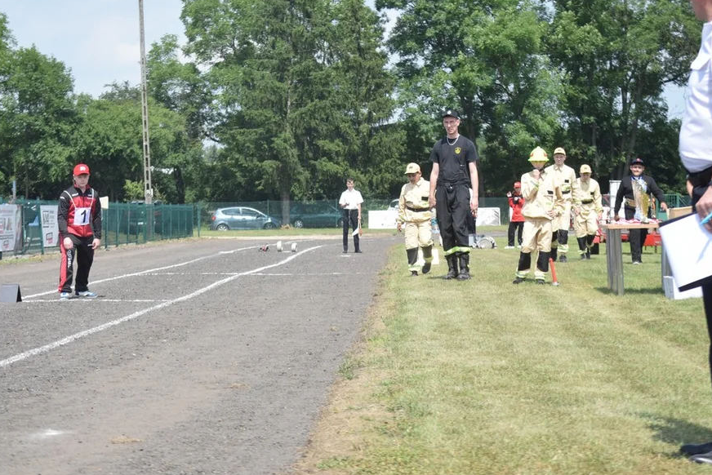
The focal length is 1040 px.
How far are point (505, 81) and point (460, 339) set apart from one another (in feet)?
197

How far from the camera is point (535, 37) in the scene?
65241mm

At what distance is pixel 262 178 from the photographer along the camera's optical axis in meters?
72.5

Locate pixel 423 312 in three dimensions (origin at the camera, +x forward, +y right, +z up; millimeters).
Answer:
(11352, 732, -812)

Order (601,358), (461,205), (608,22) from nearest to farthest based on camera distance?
1. (601,358)
2. (461,205)
3. (608,22)

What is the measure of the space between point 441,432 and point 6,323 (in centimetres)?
751

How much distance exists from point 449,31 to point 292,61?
11209 mm

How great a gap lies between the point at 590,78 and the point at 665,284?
5999 centimetres

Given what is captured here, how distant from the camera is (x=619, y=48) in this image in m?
66.8

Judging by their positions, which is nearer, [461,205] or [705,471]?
[705,471]

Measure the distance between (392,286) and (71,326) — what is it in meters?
5.25

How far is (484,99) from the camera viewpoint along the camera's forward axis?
6998 cm

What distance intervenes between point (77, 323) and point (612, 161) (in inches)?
2465

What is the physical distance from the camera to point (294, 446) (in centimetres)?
569

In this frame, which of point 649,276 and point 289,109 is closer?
point 649,276

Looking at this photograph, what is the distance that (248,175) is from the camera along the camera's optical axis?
76.2 m

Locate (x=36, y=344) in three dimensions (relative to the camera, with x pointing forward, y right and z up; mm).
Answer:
(9806, -3029, -1018)

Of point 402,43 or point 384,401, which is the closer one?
point 384,401

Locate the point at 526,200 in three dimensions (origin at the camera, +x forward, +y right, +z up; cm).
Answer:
(1544, 252, 55)

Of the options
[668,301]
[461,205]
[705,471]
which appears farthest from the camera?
[461,205]

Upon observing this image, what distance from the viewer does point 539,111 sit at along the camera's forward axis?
66876 mm

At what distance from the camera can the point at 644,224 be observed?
14.8 m

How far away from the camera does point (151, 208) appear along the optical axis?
43.2m
